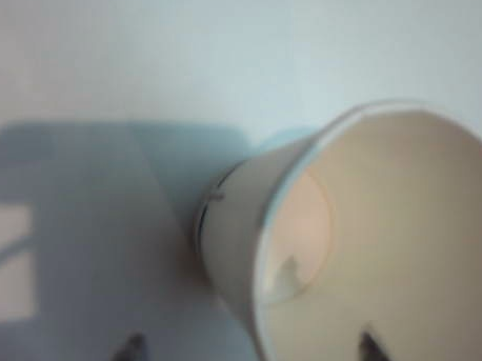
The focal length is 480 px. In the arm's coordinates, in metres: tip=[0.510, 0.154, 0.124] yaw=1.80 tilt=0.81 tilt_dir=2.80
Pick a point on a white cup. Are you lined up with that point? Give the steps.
White cup: at (395, 264)
Spot straight below the gripper: (254, 336)
Gap right in the picture ≈ 0.060 m
Gap up in the picture ≈ 0.008 m
Picture right, in the arm's axes = (cos(yaw), sin(yaw)) = (cos(1.80), sin(1.80)) = (-0.227, 0.974)
Picture up, in the arm's axes = (-sin(yaw), cos(yaw)) = (-0.974, -0.227)
Move = gap right · picture right + gap up · picture up = 0.060 · (-0.227, 0.974) + 0.008 · (-0.974, -0.227) = (-0.021, 0.057) m
Goal = tip + move = (0.510, 0.154) + (-0.021, 0.057) = (0.489, 0.211) m
Length of the move = √((-0.021)² + 0.057²) = 0.061 m
Lined up (within 0.02 m)? 0.061 ≥ 0.02, so no
